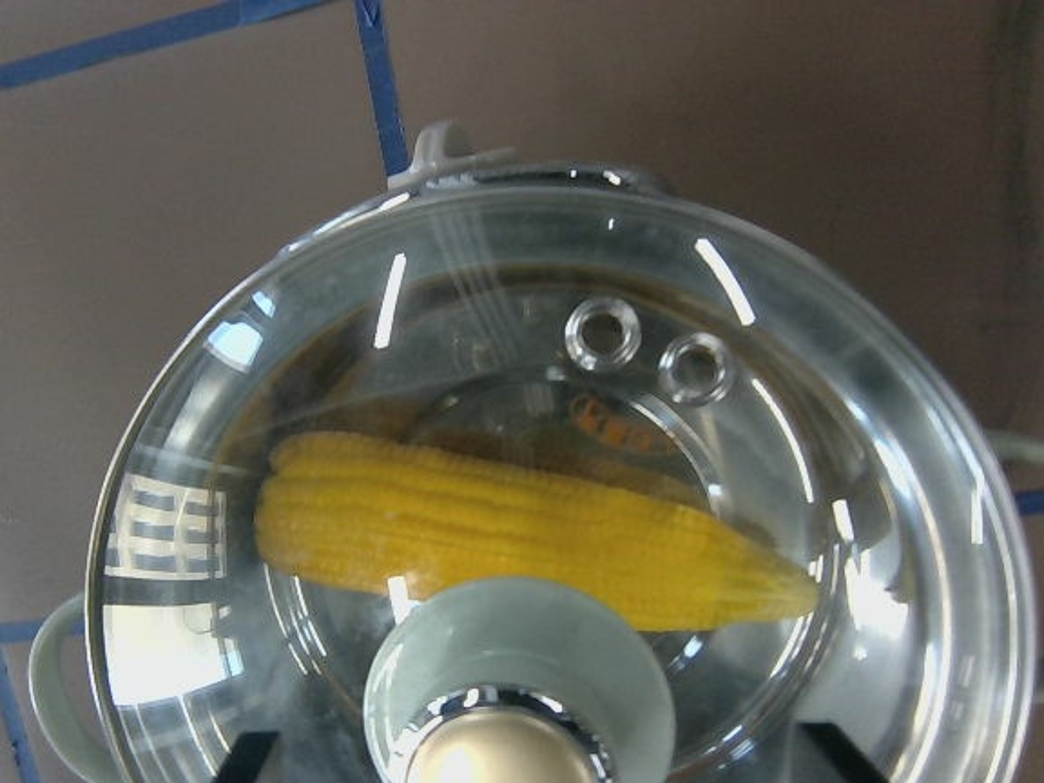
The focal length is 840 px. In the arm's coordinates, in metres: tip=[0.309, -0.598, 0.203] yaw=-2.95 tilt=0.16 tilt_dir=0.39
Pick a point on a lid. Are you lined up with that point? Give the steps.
Lid: pixel (591, 330)
Where the gripper would land: (531, 744)
Gap right in the image ≈ 0.010 m
Gap up in the image ≈ 0.078 m
Image right, in the arm's axes = (cos(yaw), sin(yaw)) = (cos(-2.95), sin(-2.95)) = (-0.982, -0.190)
Image up, in the arm's axes = (-sin(yaw), cos(yaw)) = (0.190, -0.982)
Move = gap right × image right + gap up × image up = 0.010 × (-0.982, -0.190) + 0.078 × (0.190, -0.982) = (0.005, -0.078) m
New position = tip + move = (0.309, -0.598) + (0.005, -0.078) = (0.314, -0.676) m
Length of the move = √(0.005² + (-0.078)²) = 0.078 m
Lined up (within 0.02 m)? 0.078 ≥ 0.02, so no
